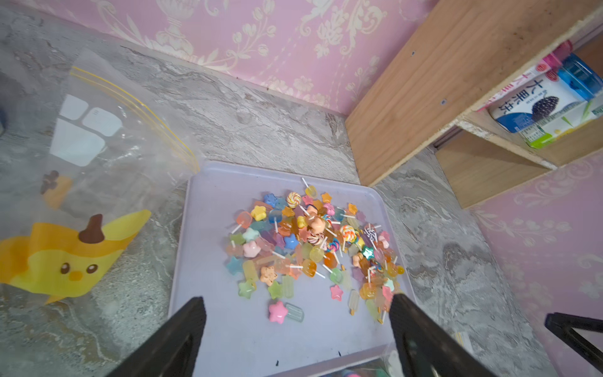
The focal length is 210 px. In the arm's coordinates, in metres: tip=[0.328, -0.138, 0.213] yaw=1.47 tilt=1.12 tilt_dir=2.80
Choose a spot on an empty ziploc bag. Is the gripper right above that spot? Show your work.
Empty ziploc bag: at (82, 195)
Going straight down, the gripper lands at: (221, 325)
Error right in the image ~ -0.146 m
Error up in the image ~ 0.084 m
Image right, in the arm's axes = (cos(yaw), sin(yaw)) = (cos(1.47), sin(1.47)) = (0.101, 0.995)
Image up, in the arm's axes = (-sin(yaw), cos(yaw)) = (-0.995, 0.101)
Move = error right * image right + error up * image up = -0.146 * (0.101, 0.995) + 0.084 * (-0.995, 0.101) = (-0.098, -0.137) m
Goal = tip + move = (0.328, -0.138) + (-0.098, -0.137) = (0.230, -0.275) m
Length of the move = sqrt((-0.098)**2 + (-0.137)**2) = 0.168 m
Lined up (within 0.02 m)? 0.168 >= 0.02, so no
